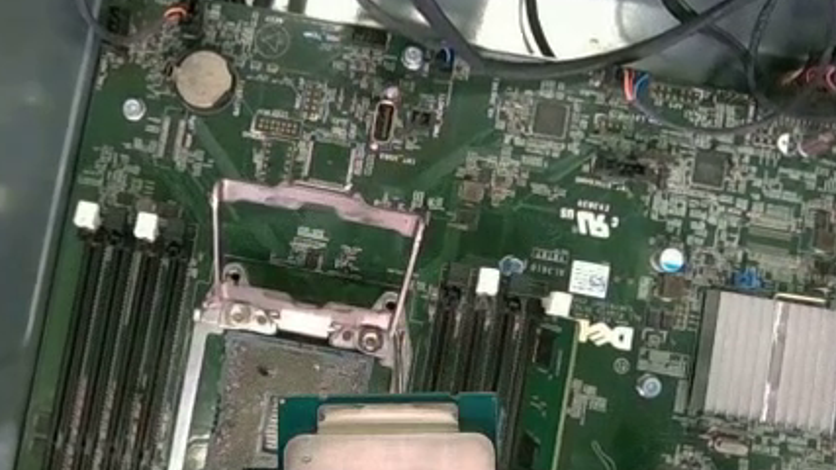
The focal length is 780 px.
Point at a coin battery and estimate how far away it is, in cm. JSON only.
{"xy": [198, 75], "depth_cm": 27.3}
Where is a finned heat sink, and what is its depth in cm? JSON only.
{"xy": [772, 357], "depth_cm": 25.7}
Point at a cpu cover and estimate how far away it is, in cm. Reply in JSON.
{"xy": [318, 200], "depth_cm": 27.3}
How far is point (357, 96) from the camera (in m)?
0.28
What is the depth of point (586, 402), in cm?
26.7
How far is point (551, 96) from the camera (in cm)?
27.6
